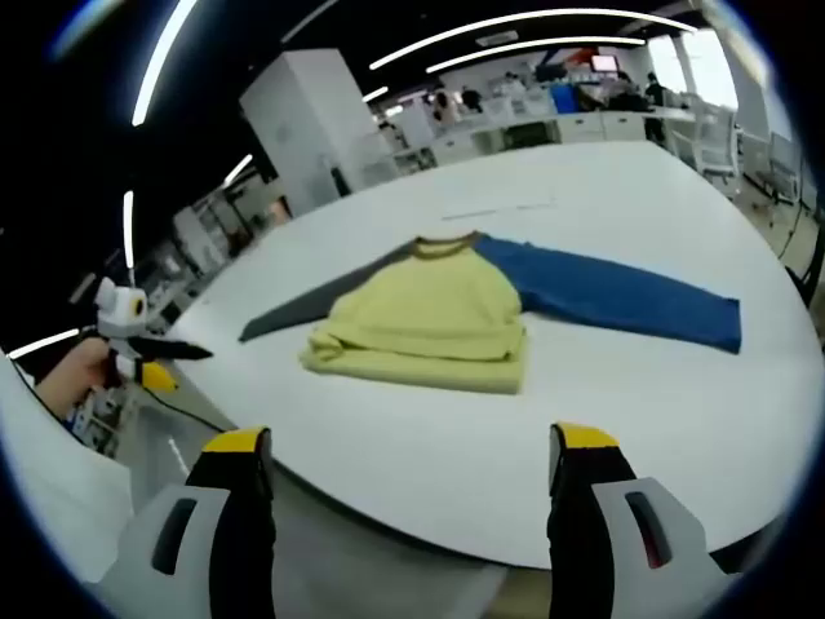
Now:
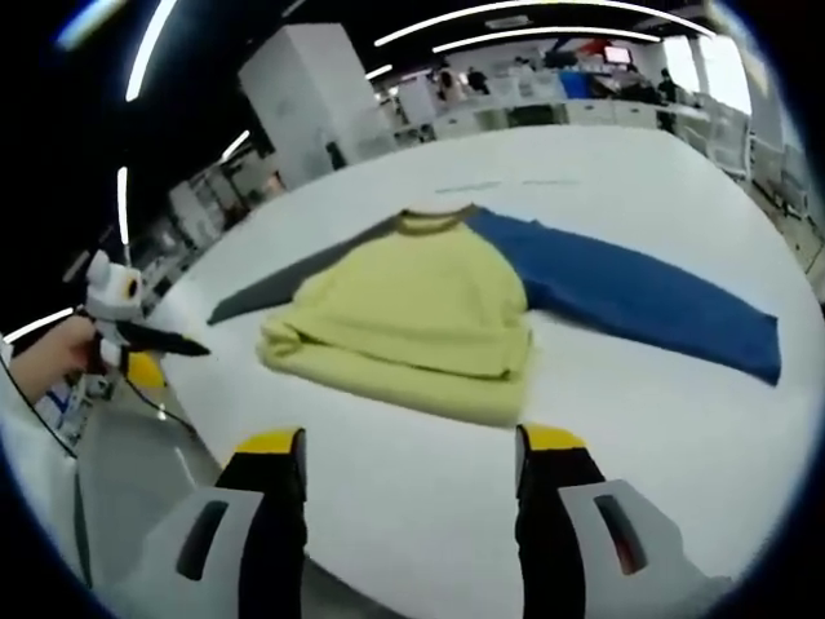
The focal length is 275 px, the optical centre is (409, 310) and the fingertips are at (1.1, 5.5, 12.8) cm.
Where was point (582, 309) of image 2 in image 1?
[566, 309]
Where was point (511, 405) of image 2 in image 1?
[514, 378]
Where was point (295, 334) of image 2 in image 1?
[337, 342]
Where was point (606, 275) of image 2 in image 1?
[584, 282]
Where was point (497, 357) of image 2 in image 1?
[500, 345]
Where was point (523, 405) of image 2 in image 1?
[522, 377]
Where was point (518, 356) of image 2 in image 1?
[515, 343]
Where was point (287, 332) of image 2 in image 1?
[330, 341]
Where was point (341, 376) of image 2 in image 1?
[379, 371]
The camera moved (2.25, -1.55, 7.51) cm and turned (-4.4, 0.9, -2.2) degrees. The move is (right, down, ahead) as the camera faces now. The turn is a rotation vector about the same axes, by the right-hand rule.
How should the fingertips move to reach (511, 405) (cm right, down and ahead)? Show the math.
In image 1: (514, 378)
Lens distortion: small
Corrected for the turn = (514, 378) rotated by (4.4, -0.9, 2.2) degrees = (505, 359)
Shift in y = 359 - 405 = -46 px
Pixels from centre = 359 - 310 = 49 px
Depth = (focal length × move down - pixels from centre × move ahead) / shift = (275 × (-1.55) - 49 × 7.51) / (-46) = (-426.25 - 367.99) / (-46) = -794.24 / (-46) = 17.3 cm
Right of the camera ≈ 7.1 cm
Down from the camera ≈ 6.6 cm
From the fingertips = (right, down, depth) - fingertips = (7.1, 6.6, 17.3) - (1.1, 5.5, 12.8) = (6.0, 1.1, 4.5) cm
Between the fingers? no
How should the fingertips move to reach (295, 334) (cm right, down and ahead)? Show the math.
In image 1: (337, 342)
Lens distortion: too large to triangulate
Depth by eye ≈ 30.1 cm
Right of the camera ≈ -13.3 cm
Down from the camera ≈ 2.8 cm
From the fingertips = (right, down, depth) - fingertips = (-13.3, 2.8, 30.1) - (1.1, 5.5, 12.8) = (-14.4, -2.7, 17.3) cm
Between the fingers? no
